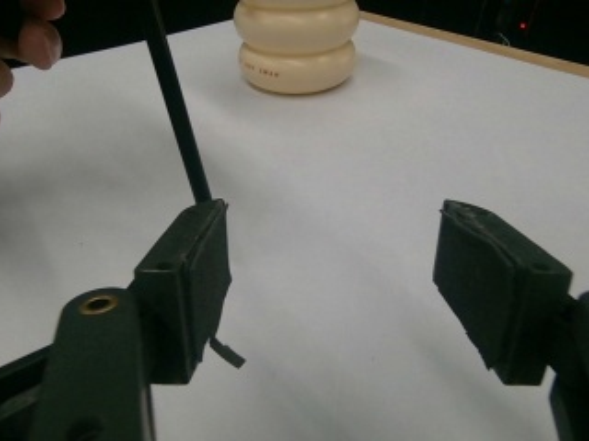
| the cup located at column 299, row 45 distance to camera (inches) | 12 |
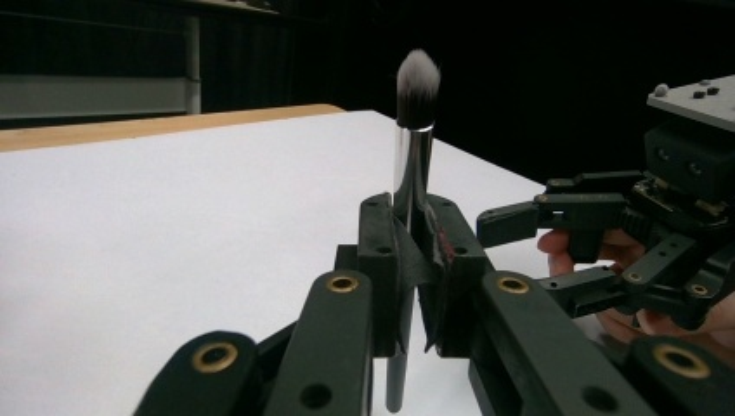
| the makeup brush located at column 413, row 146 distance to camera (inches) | 4 |
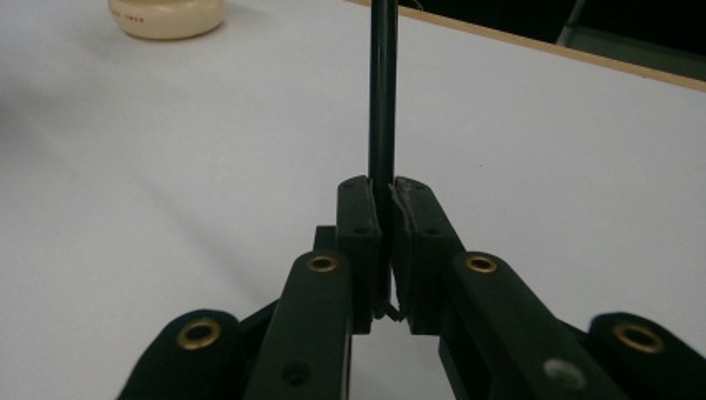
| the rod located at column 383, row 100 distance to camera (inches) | 3 |
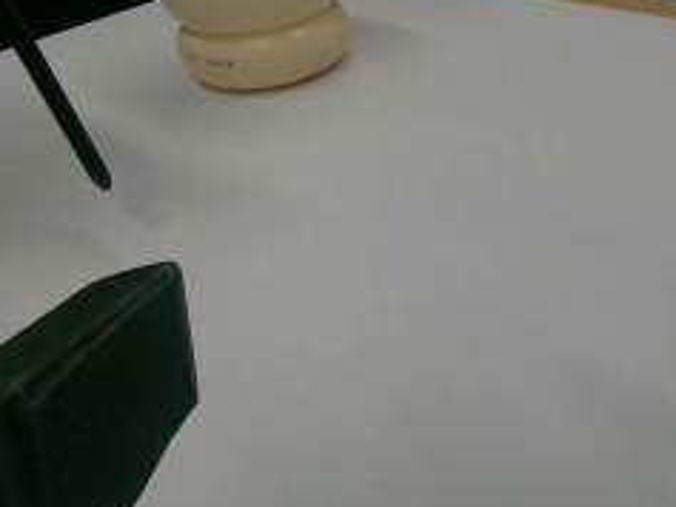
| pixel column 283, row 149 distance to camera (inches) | 12 |
